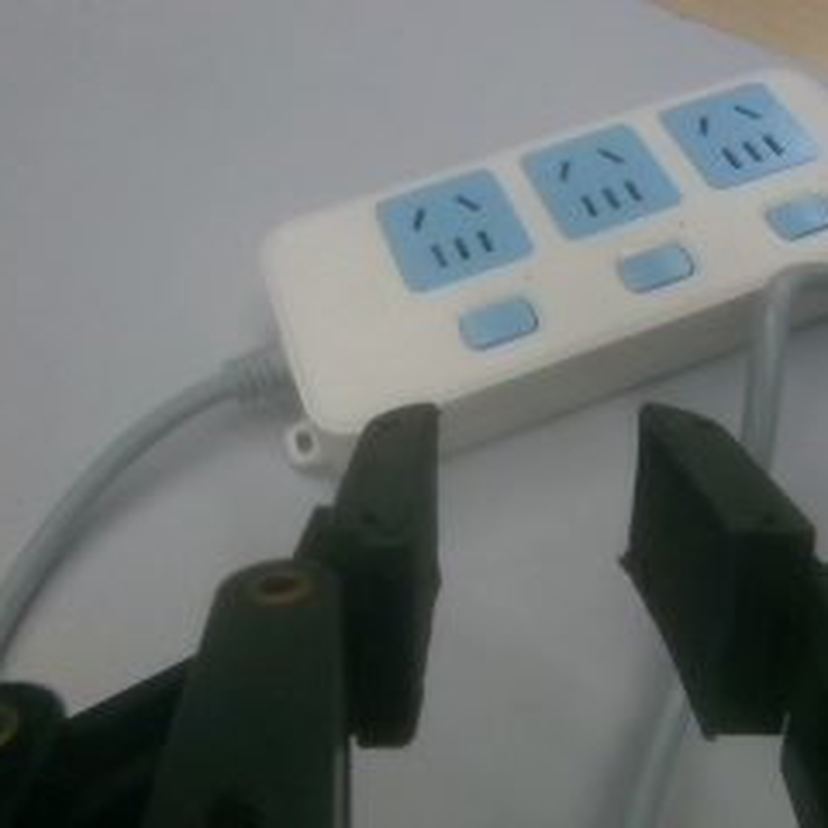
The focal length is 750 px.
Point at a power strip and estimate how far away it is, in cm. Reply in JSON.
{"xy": [505, 288], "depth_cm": 18.6}
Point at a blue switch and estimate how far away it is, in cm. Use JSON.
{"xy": [798, 215], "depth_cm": 19.1}
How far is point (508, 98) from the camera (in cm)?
26.6
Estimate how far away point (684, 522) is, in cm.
8.3
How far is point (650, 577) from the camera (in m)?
0.094
